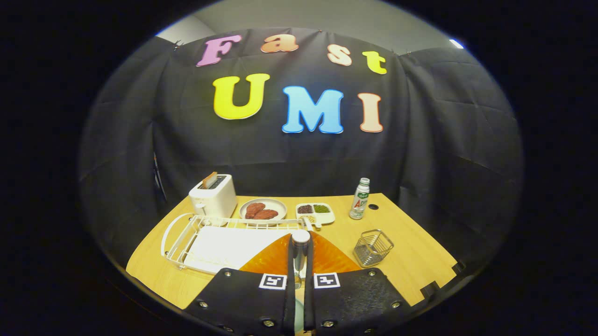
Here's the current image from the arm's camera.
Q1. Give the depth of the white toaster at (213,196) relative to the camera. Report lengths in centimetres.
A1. 45.9 cm from the camera.

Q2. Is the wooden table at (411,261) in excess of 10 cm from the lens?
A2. yep

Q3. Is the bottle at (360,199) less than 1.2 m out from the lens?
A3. yep

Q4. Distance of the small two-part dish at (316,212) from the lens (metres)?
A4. That's 0.648 m.

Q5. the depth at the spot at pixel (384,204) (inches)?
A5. That's 29.1 in.

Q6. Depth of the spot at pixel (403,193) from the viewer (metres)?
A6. Its depth is about 0.949 m.

